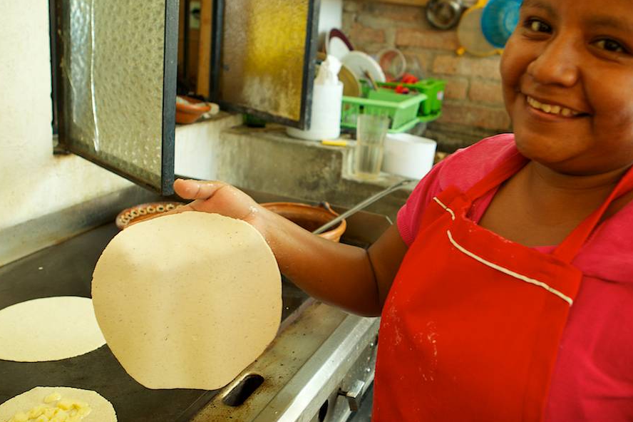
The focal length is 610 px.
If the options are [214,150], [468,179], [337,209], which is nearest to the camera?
[468,179]

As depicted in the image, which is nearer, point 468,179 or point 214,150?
point 468,179

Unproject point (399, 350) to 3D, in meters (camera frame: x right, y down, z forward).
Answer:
(0.12, 0.21, 0.92)

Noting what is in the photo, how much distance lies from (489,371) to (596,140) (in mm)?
320

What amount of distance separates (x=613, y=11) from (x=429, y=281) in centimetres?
42

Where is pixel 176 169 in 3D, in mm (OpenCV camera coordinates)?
(-531, -158, 2313)

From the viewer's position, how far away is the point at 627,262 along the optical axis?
0.72 meters

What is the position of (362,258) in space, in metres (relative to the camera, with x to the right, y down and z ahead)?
(0.09, 0.09, 1.16)

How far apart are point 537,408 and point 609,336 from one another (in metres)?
0.12

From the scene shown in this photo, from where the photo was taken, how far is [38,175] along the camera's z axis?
5.53ft

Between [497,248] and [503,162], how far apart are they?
0.19 metres

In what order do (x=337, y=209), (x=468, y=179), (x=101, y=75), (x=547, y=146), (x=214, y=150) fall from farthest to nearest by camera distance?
(x=214, y=150)
(x=337, y=209)
(x=101, y=75)
(x=468, y=179)
(x=547, y=146)

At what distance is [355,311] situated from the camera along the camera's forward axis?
1165 millimetres

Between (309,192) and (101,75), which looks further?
(309,192)

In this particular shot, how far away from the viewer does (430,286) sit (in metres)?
0.90

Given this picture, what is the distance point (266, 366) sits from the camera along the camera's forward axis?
120 centimetres

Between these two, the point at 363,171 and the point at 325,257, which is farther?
the point at 363,171

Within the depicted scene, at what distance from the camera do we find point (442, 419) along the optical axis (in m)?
0.84

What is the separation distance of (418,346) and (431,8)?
126 inches

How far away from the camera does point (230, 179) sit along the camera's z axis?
2.67 meters

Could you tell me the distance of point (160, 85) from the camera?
4.62 ft

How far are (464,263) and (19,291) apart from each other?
1.07 metres

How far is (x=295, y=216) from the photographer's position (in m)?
1.82
